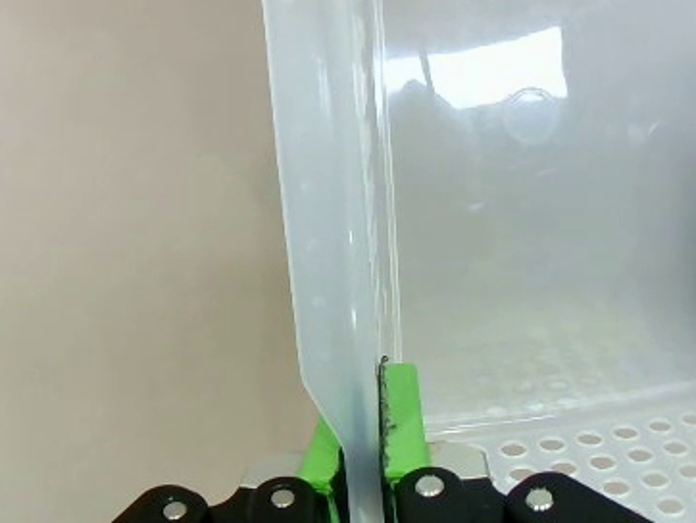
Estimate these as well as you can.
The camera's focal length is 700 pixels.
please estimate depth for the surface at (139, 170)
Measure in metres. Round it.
Somewhere near 0.24 m.
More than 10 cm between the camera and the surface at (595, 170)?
Yes
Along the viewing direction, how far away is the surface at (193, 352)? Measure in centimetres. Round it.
26 cm.
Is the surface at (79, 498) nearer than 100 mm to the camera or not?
No
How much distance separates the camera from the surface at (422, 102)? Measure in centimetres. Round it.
Estimated at 21 cm.
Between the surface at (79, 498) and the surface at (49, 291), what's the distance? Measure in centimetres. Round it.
Roughly 11 cm.
